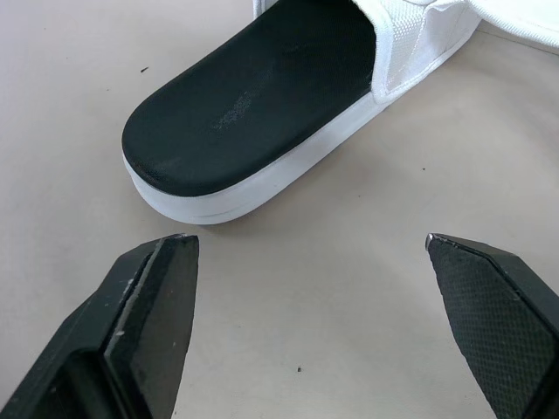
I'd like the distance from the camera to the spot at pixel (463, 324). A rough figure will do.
Around 8 cm.

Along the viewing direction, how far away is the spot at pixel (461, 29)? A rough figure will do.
16 cm or so.

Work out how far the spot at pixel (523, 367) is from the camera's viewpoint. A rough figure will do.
6 cm, roughly.

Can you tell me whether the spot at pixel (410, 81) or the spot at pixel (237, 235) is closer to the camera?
Closer: the spot at pixel (237, 235)

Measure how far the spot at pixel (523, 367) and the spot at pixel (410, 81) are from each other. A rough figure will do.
That's roughly 13 cm.

